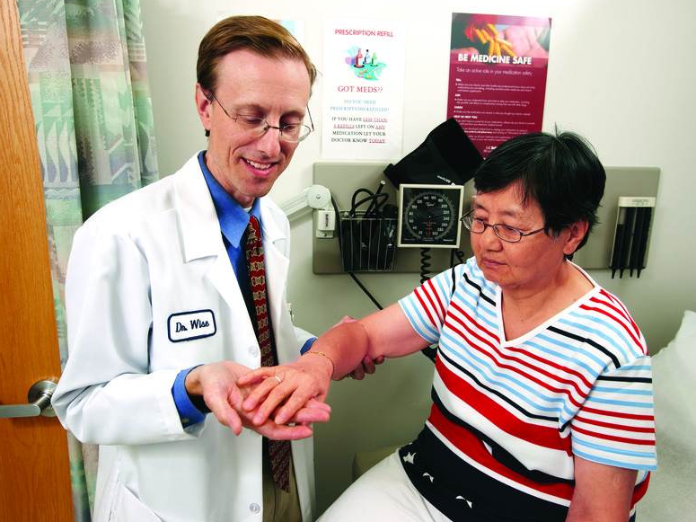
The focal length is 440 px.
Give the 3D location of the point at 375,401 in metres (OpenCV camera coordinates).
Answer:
(0.10, 0.53, 1.66)

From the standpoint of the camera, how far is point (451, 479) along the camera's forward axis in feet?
3.23

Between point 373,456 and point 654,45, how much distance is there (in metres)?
1.71

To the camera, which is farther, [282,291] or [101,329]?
[282,291]

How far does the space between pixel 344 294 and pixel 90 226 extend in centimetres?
91

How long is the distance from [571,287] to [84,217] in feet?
4.02

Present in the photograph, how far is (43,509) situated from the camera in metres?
1.16

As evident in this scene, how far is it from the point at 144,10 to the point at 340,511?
1.47 m

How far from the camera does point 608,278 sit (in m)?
1.70

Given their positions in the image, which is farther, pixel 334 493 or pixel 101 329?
pixel 334 493

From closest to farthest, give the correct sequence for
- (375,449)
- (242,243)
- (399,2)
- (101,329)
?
(101,329), (242,243), (399,2), (375,449)

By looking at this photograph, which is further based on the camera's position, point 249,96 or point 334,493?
point 334,493

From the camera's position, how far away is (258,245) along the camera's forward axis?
3.40ft

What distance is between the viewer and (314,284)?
154cm

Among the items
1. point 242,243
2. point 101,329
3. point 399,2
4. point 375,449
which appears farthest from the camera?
point 375,449

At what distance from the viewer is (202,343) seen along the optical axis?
0.88m

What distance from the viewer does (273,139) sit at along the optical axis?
884 mm

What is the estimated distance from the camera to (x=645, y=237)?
163cm

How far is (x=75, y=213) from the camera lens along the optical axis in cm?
106

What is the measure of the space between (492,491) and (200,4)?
4.93 feet

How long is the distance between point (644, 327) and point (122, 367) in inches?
73.3

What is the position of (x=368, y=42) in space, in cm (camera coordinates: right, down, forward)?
(6, -69, 139)

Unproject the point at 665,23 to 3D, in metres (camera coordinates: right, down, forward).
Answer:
(1.09, -0.82, 1.54)
